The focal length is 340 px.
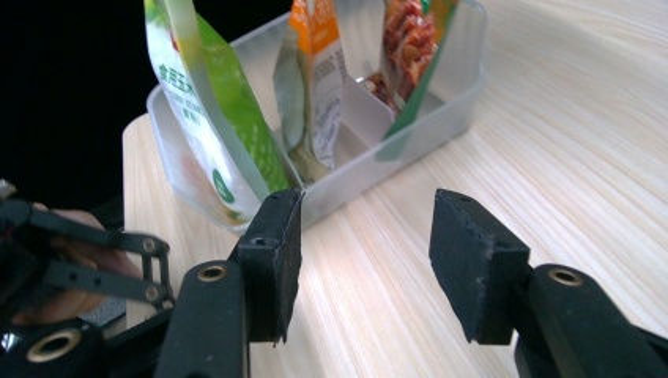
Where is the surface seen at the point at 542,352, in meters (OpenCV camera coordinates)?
(0.039, 0.030, 0.063)

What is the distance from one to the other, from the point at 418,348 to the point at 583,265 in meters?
0.114

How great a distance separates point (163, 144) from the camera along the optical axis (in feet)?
0.796

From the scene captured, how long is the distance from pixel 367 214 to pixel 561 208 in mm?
134

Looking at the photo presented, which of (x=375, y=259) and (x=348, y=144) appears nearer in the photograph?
(x=375, y=259)

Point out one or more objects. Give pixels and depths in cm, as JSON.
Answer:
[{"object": "bin", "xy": [394, 150], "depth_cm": 25.0}]

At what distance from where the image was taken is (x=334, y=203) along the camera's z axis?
10.65 inches

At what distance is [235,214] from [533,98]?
265 mm

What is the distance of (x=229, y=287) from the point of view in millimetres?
64

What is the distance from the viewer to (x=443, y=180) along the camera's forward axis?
27.0cm

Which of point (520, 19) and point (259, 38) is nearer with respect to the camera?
point (259, 38)

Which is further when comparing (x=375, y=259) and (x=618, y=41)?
(x=618, y=41)

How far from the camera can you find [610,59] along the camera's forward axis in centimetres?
29.8

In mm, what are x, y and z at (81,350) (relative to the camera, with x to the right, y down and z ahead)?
(-40, 26, 54)

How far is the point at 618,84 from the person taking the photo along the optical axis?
28.0cm

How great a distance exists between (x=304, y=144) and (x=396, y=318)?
5.33 inches

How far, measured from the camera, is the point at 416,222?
0.833 feet

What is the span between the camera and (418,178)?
27.6 cm
